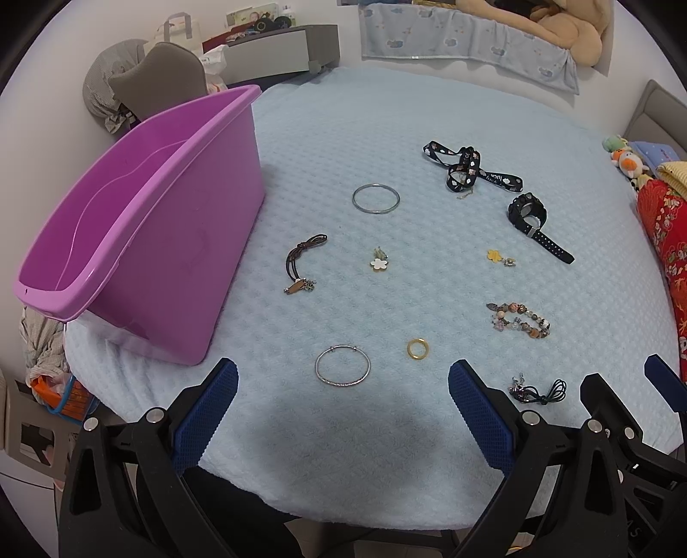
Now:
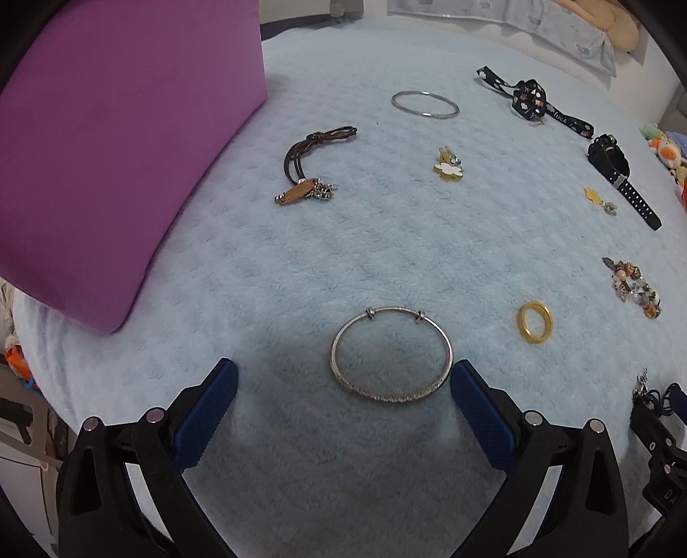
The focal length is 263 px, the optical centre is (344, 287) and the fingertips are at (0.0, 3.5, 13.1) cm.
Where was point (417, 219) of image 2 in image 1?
[357, 298]
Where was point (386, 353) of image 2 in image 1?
[339, 365]
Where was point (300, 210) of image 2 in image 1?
[297, 297]
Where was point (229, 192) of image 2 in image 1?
[255, 283]
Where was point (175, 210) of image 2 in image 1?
[225, 293]
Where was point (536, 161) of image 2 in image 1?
[449, 238]
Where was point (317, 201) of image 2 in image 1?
[306, 291]
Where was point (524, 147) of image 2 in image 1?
[442, 228]
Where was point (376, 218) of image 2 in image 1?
[336, 300]
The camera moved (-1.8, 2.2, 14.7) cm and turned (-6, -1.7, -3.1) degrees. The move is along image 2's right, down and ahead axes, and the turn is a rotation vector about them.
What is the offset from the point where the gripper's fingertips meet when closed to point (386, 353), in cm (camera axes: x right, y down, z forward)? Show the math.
In image 1: (339, 365)
Lens distortion: small
Corrected for the turn = (339, 365) rotated by (6, 1.7, 3.1) degrees = (343, 336)
Disparity in x = 343 - 386 = -43 px
Pixels from centre = 343 - 344 = -1 px
Depth = (focal length * move right - pixels from centre * move ahead) / disparity = (263 * (-1.8) - (-1) * 14.7) / (-43) = (-473.4 - (-14.7)) / (-43) = -458.7 / (-43) = 10.7 cm
Right of the camera = (x - centre x) * depth / focal length = (386 - 344) * 10.7 / 263 = 1.7 cm
Down from the camera = (y - centre y) * depth / focal length = (353 - 287) * 10.7 / 263 = 2.7 cm
From the fingertips = (right, down, depth) - fingertips = (1.7, 2.7, 10.7) - (0.0, 3.5, 13.1) = (1.7, -0.8, -2.4) cm
If I closed now, would that point be between the fingertips? maybe
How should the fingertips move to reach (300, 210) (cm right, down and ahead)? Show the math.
In image 1: (297, 297)
Lens distortion: small
Corrected for the turn = (297, 297) rotated by (6, 1.7, 3.1) degrees = (305, 267)
Disparity in y = 267 - 210 = 57 px
Pixels from centre = 267 - 287 = -20 px
Depth = (focal length * move down - pixels from centre * move ahead) / disparity = (263 * 2.2 - (-20) * 14.7) / 57 = (578.6 - (-294)) / 57 = 872.6 / 57 = 15.3 cm
Right of the camera = (x - centre x) * depth / focal length = (300 - 344) * 15.3 / 263 = -2.6 cm
Down from the camera = (y - centre y) * depth / focal length = (210 - 287) * 15.3 / 263 = -4.5 cm
From the fingertips = (right, down, depth) - fingertips = (-2.6, -4.5, 15.3) - (0.0, 3.5, 13.1) = (-2.6, -8.0, 2.2) cm
If I closed now, would that point be between the fingertips? no
